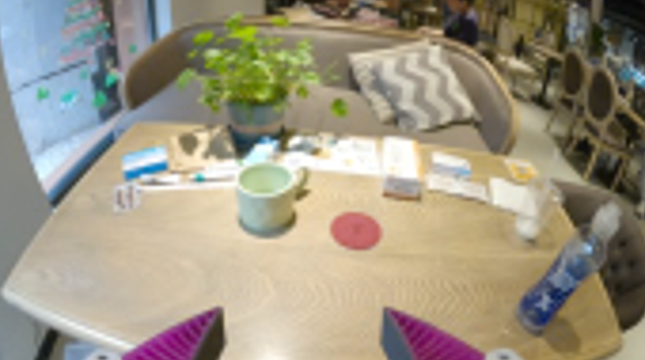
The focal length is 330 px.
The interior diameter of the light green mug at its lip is 0.09 metres.
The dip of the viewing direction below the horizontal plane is 37 deg.
